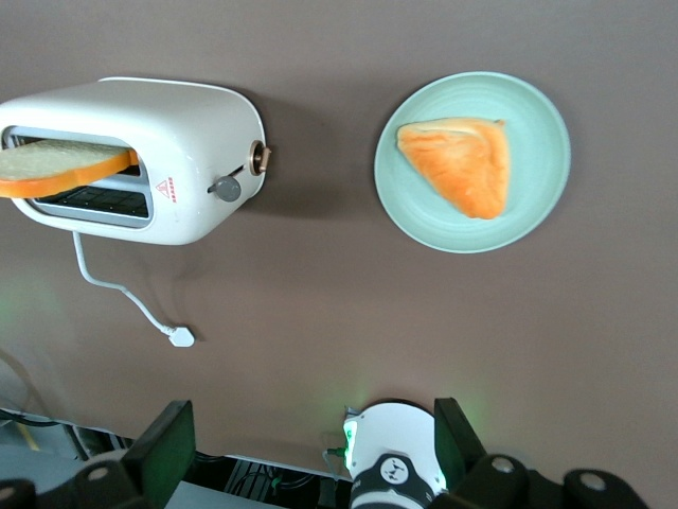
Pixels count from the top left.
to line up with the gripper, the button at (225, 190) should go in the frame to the right.
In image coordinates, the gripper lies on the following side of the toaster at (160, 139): right.
